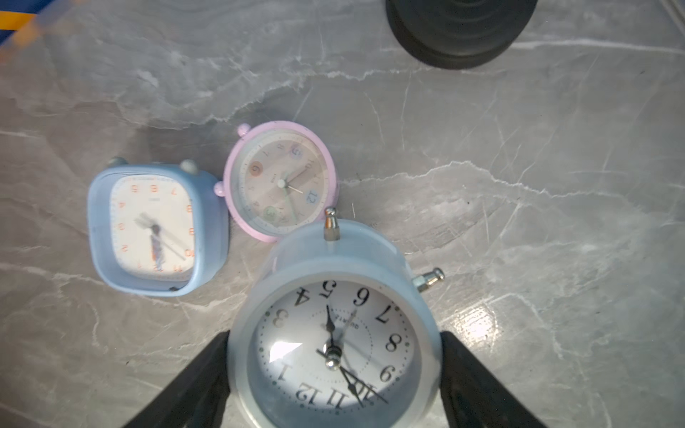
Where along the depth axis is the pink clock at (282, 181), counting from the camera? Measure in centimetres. Looks like 18.1 cm.
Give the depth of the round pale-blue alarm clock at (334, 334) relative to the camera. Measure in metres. 0.099 m or so.
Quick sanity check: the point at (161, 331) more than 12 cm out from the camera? yes
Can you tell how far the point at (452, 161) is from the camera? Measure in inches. About 7.7 in from the camera.
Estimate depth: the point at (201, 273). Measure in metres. The depth is 0.176 m.
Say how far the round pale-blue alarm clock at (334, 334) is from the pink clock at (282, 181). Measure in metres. It comes to 0.114 m.
